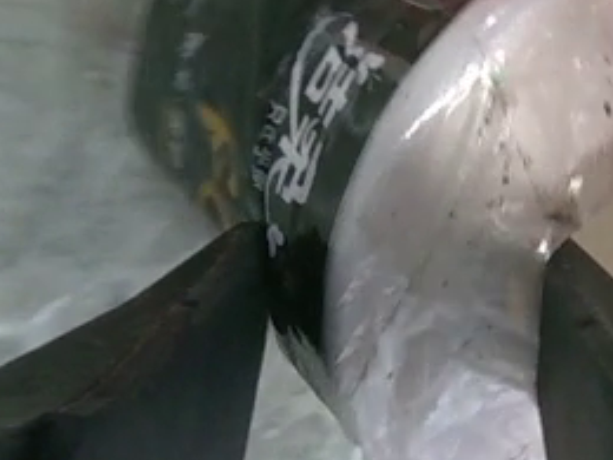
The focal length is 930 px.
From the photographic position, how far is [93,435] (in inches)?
3.09

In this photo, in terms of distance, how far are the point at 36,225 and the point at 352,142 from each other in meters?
0.13

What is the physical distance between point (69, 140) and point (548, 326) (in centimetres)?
14.7

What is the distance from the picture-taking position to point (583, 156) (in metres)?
0.13

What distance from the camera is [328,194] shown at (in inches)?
5.12

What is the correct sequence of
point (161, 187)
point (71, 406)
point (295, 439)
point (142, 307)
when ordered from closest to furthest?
point (71, 406) → point (142, 307) → point (161, 187) → point (295, 439)

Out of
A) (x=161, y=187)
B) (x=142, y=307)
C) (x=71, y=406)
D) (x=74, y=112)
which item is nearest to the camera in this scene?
(x=71, y=406)

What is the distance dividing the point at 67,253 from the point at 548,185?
0.15 metres

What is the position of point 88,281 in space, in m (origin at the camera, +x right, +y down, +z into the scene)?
(-0.056, 0.013, 0.253)

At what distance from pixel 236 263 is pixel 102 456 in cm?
5.1

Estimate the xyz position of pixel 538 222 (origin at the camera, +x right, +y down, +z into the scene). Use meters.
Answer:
(0.034, -0.001, 0.134)

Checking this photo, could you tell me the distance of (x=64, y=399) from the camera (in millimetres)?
84

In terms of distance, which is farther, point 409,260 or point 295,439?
point 295,439

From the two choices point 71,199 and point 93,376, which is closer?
point 93,376

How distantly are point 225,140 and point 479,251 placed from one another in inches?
2.01

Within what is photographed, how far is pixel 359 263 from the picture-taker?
128 mm

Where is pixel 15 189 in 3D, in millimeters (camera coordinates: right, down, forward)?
(-68, -10, 228)

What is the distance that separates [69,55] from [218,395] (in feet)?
0.42

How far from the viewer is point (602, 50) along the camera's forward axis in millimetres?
125

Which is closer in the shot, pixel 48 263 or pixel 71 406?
pixel 71 406

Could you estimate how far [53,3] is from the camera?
0.21 meters

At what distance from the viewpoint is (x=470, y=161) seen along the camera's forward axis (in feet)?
0.41

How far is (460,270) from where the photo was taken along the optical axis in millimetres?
134
